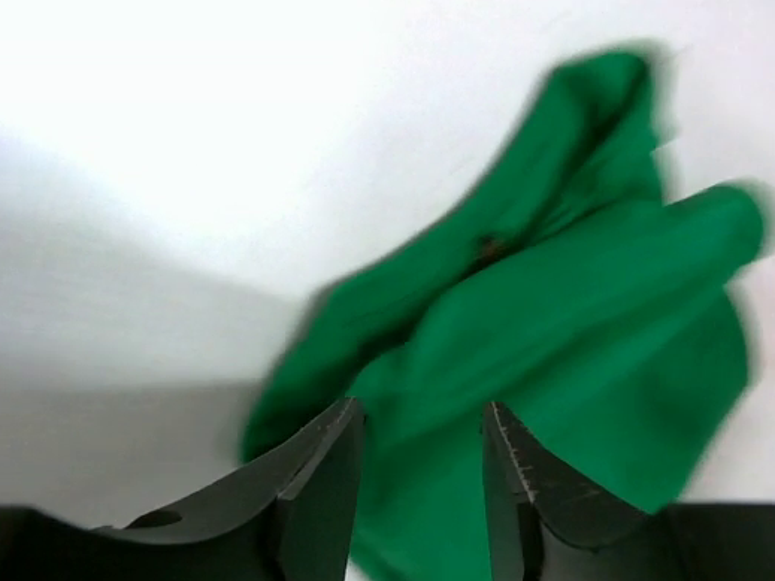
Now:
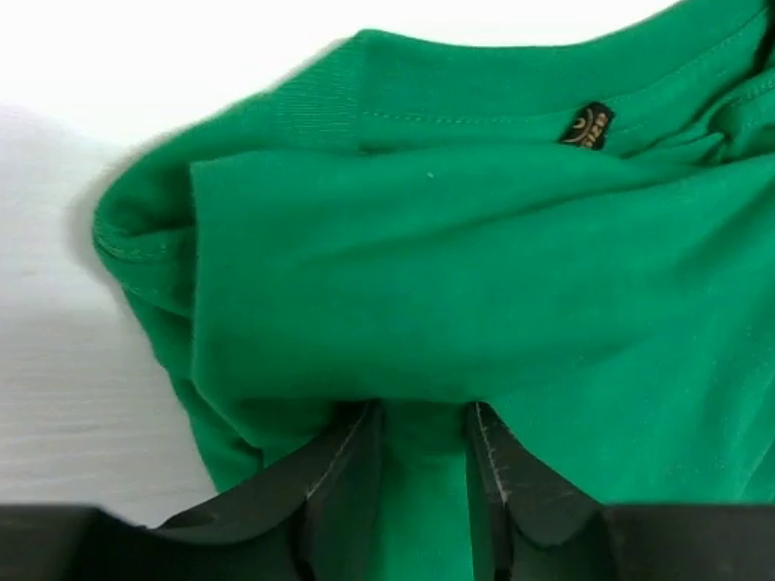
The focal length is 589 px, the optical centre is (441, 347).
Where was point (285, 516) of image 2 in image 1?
on the gripper
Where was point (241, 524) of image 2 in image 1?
on the gripper
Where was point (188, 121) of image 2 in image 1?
hidden
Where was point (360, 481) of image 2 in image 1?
on the gripper
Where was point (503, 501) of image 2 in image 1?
on the gripper
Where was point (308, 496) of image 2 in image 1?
on the gripper
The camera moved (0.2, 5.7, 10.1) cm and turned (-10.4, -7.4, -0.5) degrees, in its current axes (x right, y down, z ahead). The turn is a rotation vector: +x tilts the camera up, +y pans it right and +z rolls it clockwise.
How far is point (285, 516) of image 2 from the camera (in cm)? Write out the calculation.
Same point in image 1: it moves with the camera, so can't triangulate
Estimated depth ≈ 7.5 cm
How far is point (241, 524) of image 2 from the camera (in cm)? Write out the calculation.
Same point in image 1: it moves with the camera, so can't triangulate
Estimated depth ≈ 7.2 cm
